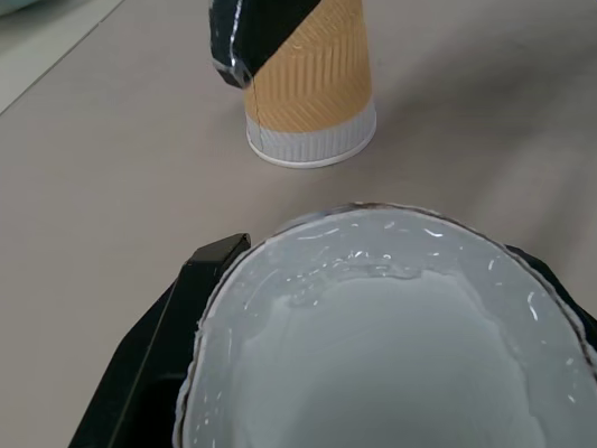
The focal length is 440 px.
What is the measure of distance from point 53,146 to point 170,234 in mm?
110

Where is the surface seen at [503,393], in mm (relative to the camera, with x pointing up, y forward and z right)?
(-25, 64, 30)

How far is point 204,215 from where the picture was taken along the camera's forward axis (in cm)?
19.3

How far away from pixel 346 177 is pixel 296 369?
0.461ft

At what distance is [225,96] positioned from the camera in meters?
0.26

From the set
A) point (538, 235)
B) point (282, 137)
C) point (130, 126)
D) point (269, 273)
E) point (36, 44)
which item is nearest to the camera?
point (269, 273)

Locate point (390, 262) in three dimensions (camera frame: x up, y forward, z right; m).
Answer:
(-0.006, 0.066, 0.014)

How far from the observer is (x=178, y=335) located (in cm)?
6.8

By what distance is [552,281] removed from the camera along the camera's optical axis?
78mm

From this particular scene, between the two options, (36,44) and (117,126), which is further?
(36,44)

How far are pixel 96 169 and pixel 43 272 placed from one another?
6.5 cm

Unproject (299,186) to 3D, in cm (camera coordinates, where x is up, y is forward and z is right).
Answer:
(1.7, 20.0, 0.1)

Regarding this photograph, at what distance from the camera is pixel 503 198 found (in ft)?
0.59

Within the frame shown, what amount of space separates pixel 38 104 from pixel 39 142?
4.6 centimetres

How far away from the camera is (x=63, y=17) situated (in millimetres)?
380

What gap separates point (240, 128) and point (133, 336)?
18.1cm

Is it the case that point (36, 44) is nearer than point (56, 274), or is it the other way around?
point (56, 274)

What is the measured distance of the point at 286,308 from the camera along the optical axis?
0.07 metres

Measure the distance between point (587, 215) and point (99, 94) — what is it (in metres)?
0.27

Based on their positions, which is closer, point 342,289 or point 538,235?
point 342,289

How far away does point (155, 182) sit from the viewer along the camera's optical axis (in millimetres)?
212

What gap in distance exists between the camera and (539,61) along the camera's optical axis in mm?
251

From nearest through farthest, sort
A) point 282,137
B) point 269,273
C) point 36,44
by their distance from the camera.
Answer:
point 269,273 < point 282,137 < point 36,44
